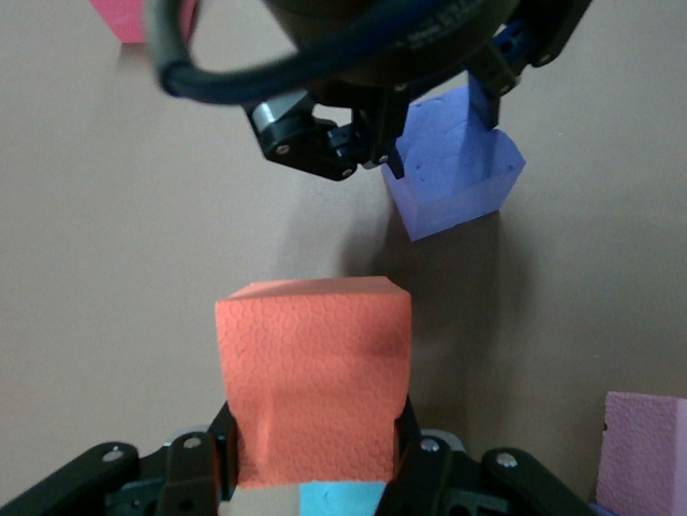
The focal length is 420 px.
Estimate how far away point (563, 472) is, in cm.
22.9
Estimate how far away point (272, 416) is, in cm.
12.6
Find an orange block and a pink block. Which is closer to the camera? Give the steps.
Orange block: pixel (316, 349), depth ~ 12.4 cm
Pink block: pixel (642, 470), depth ~ 19.3 cm
Comparison: 12.4 < 19.3
Closer to the camera: orange block
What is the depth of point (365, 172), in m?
0.29
